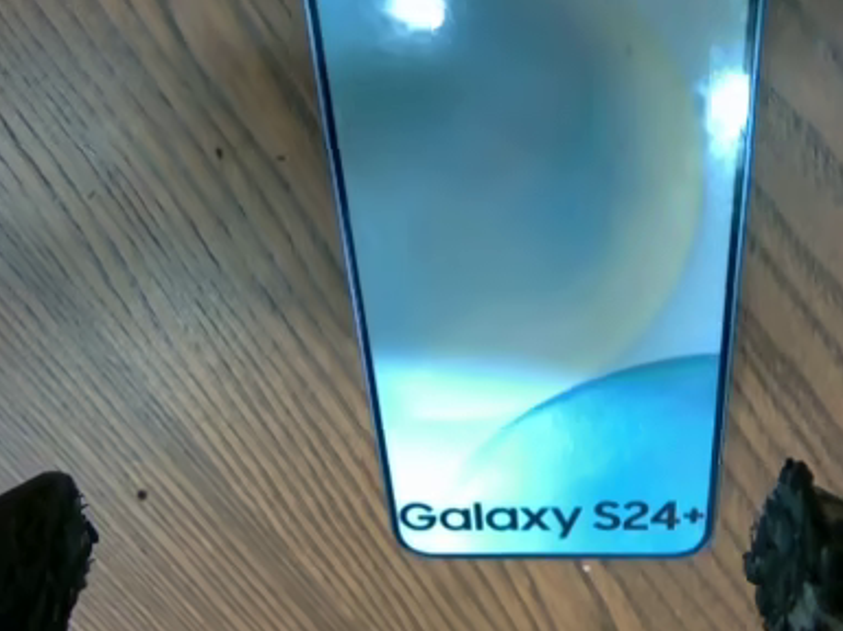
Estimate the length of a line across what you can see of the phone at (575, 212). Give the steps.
Physical size ≈ 7.5 cm
Edge pixels: (340, 212), (743, 212)
Size in the image = 743 − 340 = 403 px
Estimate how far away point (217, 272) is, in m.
0.16
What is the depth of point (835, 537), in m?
0.08
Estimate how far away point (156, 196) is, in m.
0.15
